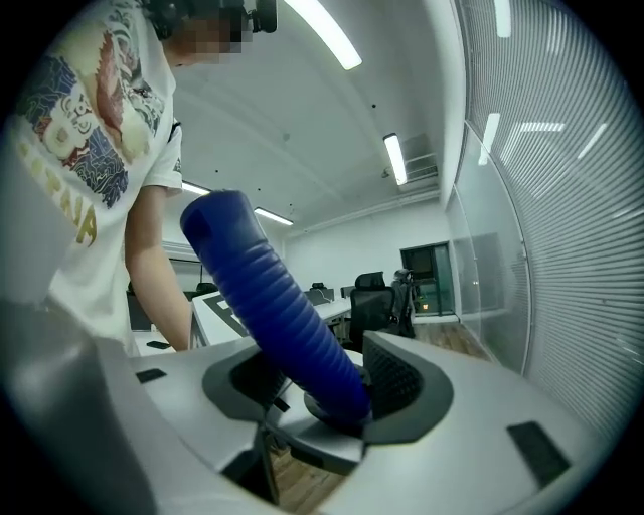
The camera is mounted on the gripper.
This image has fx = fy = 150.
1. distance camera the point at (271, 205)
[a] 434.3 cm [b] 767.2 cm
[a]
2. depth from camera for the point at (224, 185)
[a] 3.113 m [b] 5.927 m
[a]
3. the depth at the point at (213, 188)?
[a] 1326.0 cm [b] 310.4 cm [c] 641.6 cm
[b]
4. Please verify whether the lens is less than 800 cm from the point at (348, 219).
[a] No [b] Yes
[b]
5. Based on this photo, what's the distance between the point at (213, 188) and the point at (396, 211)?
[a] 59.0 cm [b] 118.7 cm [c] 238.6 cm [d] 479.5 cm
[d]
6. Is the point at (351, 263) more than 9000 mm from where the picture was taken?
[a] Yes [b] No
[b]
